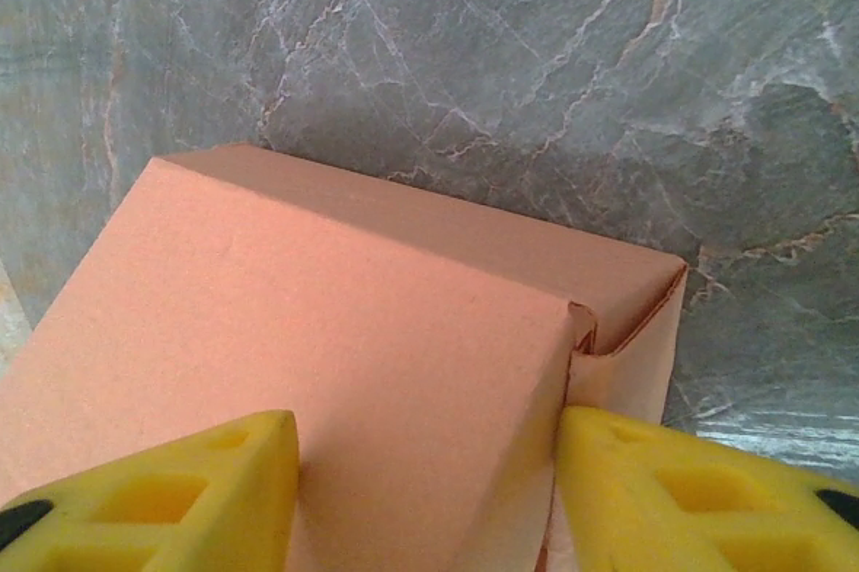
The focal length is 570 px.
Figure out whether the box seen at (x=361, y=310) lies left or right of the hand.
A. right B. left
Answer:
B
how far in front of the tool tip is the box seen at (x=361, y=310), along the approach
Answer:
1.7 cm.
